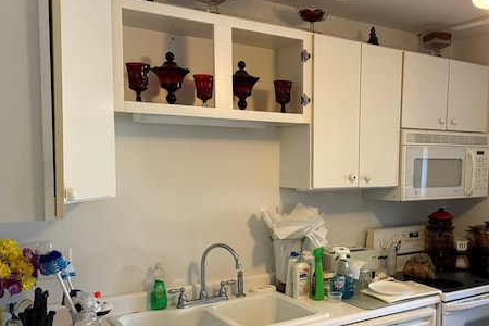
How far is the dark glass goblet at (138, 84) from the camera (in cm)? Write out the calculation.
Edge pixels: (135, 61), (142, 101)
Real size ≈ 16.6 cm
Size in the image = √((142 − 135)² + (101 − 61)²) = 41 px
Focal length ≈ 470 px
Depth = focal length × real size ÷ size in the image = 470 × 16.6 ÷ 41 = 190.3 cm
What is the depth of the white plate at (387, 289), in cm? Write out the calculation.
Edge pixels: (368, 286), (412, 290)
Real size ≈ 23.8 cm
Size in the image = √((412 − 368)² + (290 − 286)²) = 44 px
Depth = focal length × real size ÷ size in the image = 470 × 23.8 ÷ 44 = 254.2 cm
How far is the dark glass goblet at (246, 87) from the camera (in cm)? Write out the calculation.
Edge pixels: (240, 60), (244, 109)
Real size ≈ 23.4 cm
Size in the image = √((244 − 240)² + (109 − 60)²) = 49 px
Depth = focal length × real size ÷ size in the image = 470 × 23.4 ÷ 49 = 224.4 cm
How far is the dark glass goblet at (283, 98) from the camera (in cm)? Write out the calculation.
Edge pixels: (283, 79), (283, 113)
Real size ≈ 16.5 cm
Size in the image = 113 − 79 = 34 px
Depth = focal length × real size ÷ size in the image = 470 × 16.5 ÷ 34 = 228.1 cm
